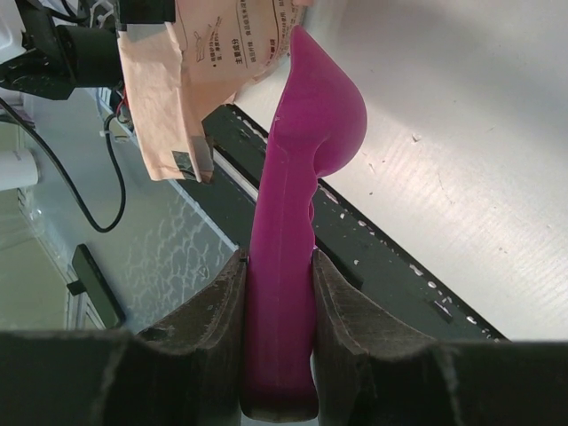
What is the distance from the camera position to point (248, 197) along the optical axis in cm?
36.9

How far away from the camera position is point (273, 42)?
0.802ft

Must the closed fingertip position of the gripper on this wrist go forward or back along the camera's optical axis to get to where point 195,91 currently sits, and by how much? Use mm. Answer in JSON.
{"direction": "forward", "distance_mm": 69}

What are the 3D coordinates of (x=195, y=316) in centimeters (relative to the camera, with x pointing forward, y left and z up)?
(8.4, 1.9, -2.3)

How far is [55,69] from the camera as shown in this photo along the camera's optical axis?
362 millimetres

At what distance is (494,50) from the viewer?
212mm

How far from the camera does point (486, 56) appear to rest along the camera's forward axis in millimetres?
215

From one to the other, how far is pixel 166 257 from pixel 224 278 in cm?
40.9

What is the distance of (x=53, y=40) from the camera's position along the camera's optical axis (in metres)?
0.360

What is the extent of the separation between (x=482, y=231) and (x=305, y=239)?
161mm

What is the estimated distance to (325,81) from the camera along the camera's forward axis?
0.181 m

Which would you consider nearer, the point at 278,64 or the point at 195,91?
the point at 195,91

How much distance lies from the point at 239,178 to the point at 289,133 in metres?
0.210

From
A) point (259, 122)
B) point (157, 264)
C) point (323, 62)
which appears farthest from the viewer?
point (157, 264)

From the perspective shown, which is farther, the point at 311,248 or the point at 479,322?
the point at 479,322

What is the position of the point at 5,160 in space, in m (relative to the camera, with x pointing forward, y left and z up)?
(0.696, 0.510, 0.097)

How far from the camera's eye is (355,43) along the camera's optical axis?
0.866 feet

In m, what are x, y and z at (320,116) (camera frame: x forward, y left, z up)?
(0.173, -0.017, 0.044)

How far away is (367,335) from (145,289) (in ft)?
1.765

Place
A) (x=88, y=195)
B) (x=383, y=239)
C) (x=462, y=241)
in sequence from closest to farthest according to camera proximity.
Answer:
(x=462, y=241), (x=383, y=239), (x=88, y=195)

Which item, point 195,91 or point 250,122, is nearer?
point 195,91

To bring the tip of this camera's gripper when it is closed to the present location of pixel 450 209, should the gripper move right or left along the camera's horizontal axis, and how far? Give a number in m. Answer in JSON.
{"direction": "right", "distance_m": 0.110}

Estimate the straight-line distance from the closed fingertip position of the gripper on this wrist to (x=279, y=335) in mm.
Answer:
45

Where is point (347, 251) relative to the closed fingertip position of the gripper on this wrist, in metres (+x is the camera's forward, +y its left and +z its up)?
(0.160, -0.052, -0.014)

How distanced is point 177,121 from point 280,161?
86 mm

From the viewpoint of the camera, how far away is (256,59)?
239 mm
